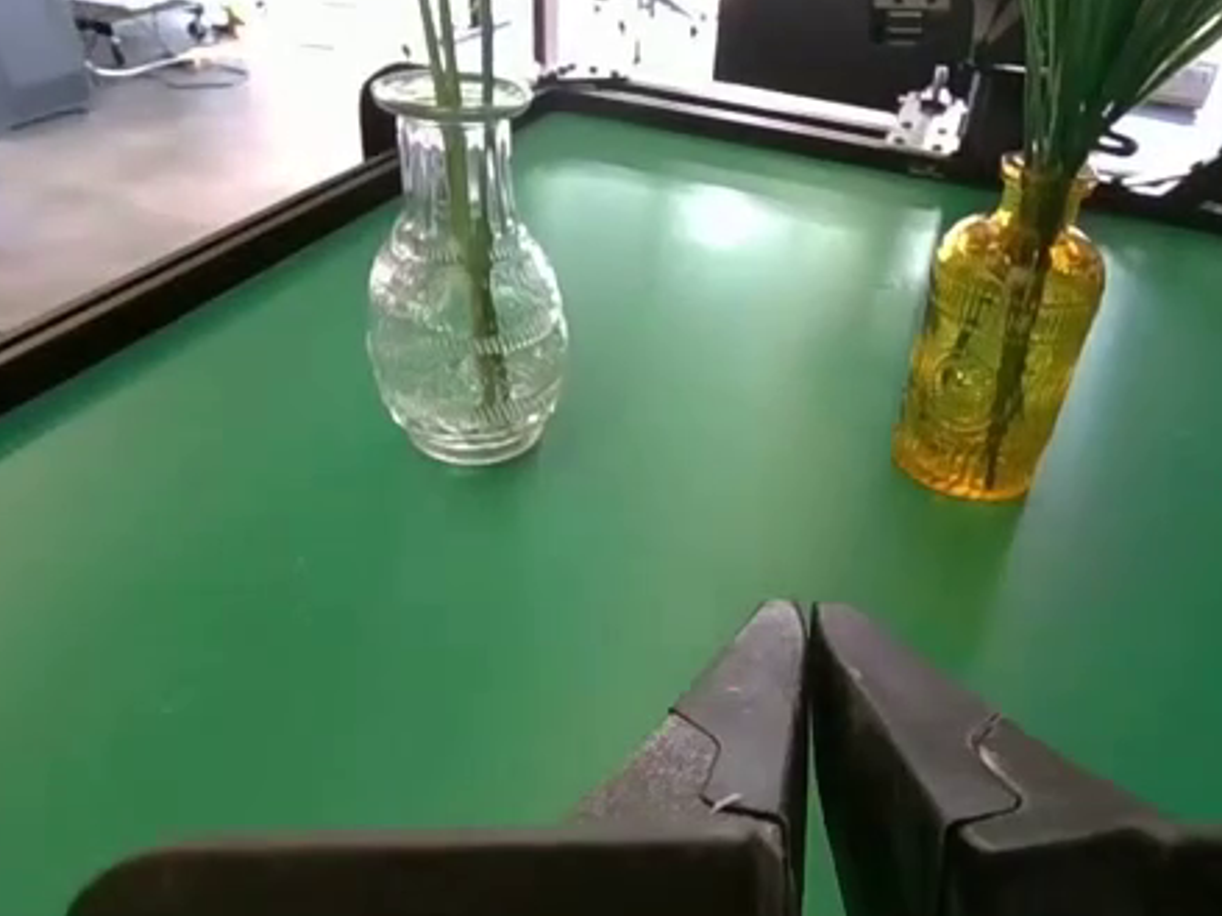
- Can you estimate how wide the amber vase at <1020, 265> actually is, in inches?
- Something like 2.3 in.
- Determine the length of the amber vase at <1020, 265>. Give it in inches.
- I'd say 4.9 in.
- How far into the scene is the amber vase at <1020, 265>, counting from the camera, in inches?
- Estimated at 12.7 in.
